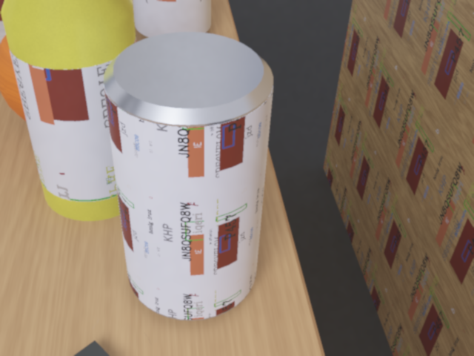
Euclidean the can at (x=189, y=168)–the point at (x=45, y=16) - 0.102 m
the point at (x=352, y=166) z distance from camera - 1.273 m
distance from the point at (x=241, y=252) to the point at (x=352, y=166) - 1.044 m
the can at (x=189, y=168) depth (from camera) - 0.217 m
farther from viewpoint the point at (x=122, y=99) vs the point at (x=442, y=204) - the point at (x=442, y=204)
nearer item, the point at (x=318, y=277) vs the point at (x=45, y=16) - the point at (x=45, y=16)
